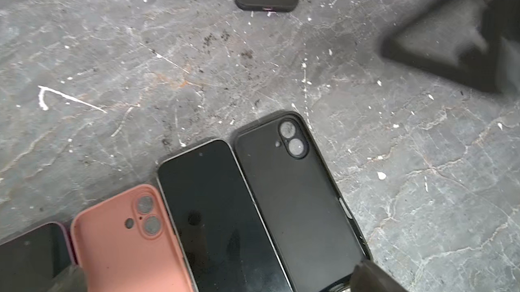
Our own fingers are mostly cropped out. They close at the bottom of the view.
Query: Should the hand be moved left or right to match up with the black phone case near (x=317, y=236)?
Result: Going by the photo, right.
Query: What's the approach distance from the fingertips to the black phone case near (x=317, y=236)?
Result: It's 116 millimetres.
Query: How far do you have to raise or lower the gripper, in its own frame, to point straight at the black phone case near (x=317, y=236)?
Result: Move the gripper 103 millimetres down.
